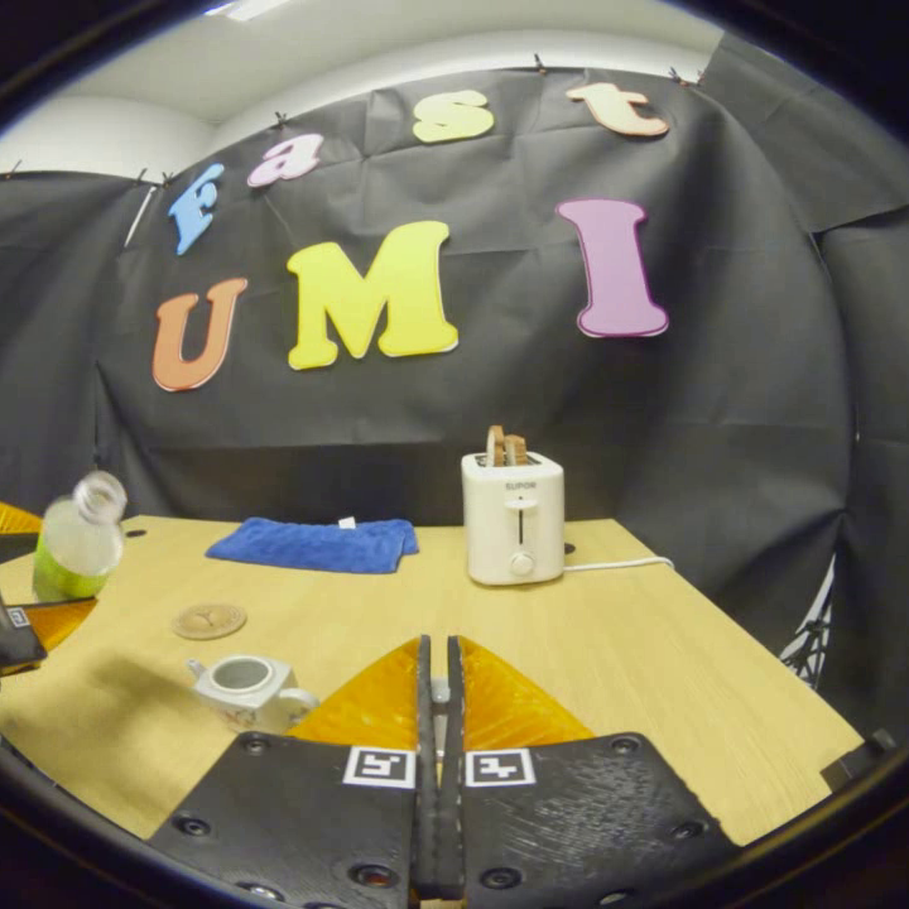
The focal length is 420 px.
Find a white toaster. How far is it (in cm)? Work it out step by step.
Location: (511, 494)
Opposite edges: (465, 520), (563, 517)
Apparent span = √((563 - 465)² + (520 - 517)²) = 98 px
Physical span ≈ 12.3 cm
Distance = focal length × physical span / apparent span = 420 × 12.3 / 98 = 52.7 cm
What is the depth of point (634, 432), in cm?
66.5
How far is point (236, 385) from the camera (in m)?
0.849
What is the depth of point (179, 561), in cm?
63.5
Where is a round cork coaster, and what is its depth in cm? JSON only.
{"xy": [215, 620], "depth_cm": 42.1}
